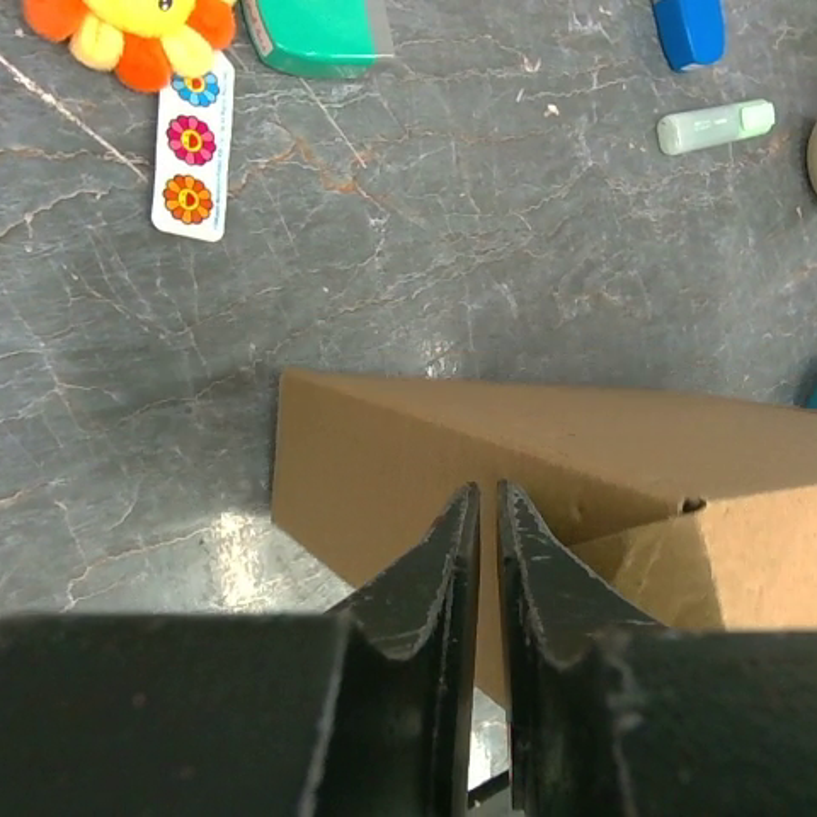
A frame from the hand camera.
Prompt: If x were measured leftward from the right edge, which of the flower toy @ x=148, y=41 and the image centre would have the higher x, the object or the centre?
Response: the object

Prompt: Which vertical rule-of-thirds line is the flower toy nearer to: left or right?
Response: left

